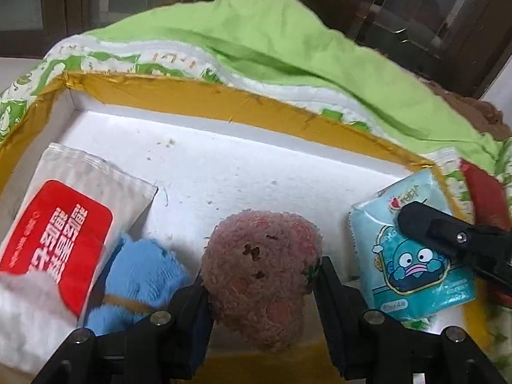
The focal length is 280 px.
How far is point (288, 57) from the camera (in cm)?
23.1
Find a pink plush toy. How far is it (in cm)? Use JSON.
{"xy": [259, 263], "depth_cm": 9.5}
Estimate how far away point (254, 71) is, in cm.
20.3
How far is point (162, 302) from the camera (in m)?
0.102
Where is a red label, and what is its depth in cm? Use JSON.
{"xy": [58, 237], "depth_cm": 9.2}
